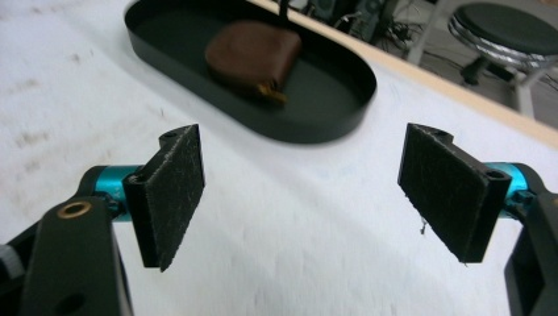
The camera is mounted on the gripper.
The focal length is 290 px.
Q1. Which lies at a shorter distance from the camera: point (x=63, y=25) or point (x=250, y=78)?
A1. Point (x=250, y=78)

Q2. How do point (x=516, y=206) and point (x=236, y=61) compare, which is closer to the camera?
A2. Point (x=516, y=206)

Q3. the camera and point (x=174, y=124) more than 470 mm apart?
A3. No

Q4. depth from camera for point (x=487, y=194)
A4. About 74 mm

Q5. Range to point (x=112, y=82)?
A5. About 280 mm

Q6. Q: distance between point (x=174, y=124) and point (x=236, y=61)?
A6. About 86 mm

